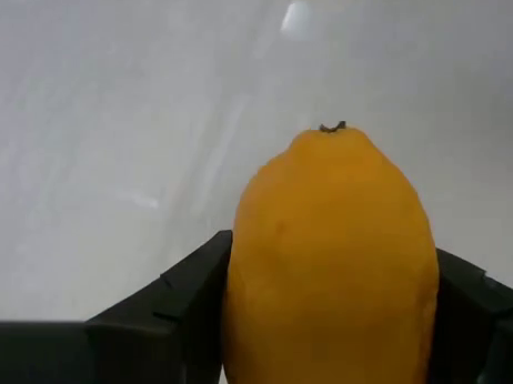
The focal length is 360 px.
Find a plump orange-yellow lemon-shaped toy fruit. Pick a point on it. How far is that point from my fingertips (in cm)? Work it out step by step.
Where the fingertips would meet: at (311, 254), depth ≈ 11.0 cm
Plump orange-yellow lemon-shaped toy fruit: at (331, 264), depth ≈ 6.9 cm
Forward = object depth − fingertip depth = 6.9 − 11.0 = -4.1 cm
Right of the fingertips ≈ 0.0 cm
Down from the fingertips ≈ -0.5 cm
Total distance = √(forward² + right² + down²) = √((-4.1)² + 0.0² + (-0.5)²) = 4.1 cm
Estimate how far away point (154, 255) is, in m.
0.22
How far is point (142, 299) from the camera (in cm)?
6.7
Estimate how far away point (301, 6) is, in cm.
23.0
